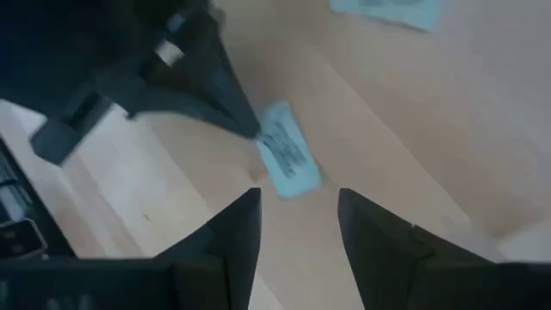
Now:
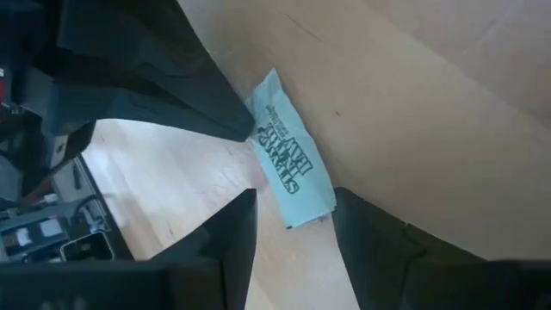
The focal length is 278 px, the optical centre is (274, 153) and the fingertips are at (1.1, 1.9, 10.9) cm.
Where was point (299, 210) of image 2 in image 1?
[293, 188]
